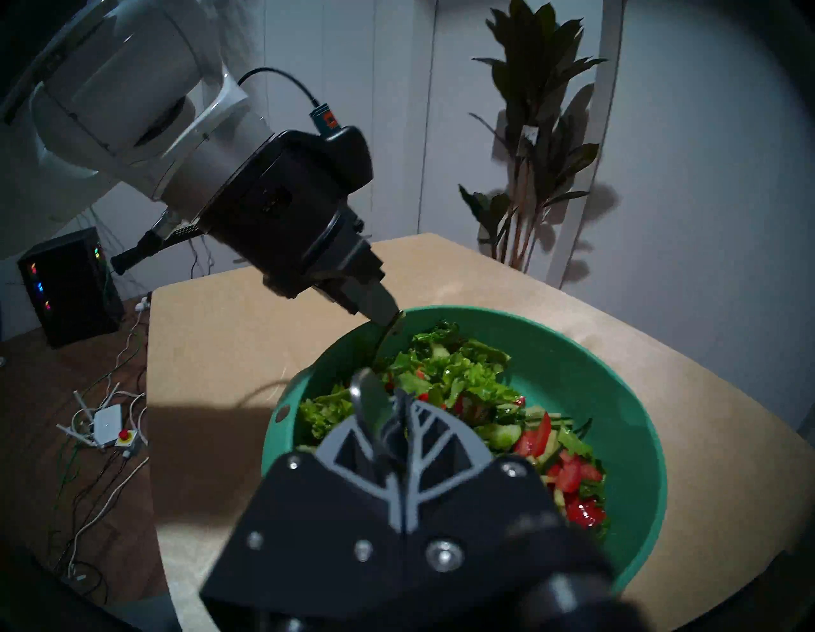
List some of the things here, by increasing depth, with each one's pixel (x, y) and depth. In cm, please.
1. red tomato piece: [585, 513]; 17.5 cm
2. red tomato piece: [568, 480]; 18.8 cm
3. green lettuce: [321, 413]; 19.0 cm
4. red tomato piece: [588, 471]; 19.6 cm
5. red tomato piece: [523, 447]; 20.8 cm
6. red tomato piece: [542, 434]; 21.1 cm
7. green bowl: [553, 372]; 25.9 cm
8. green lettuce: [475, 351]; 28.0 cm
9. green potted plant: [541, 141]; 123.4 cm

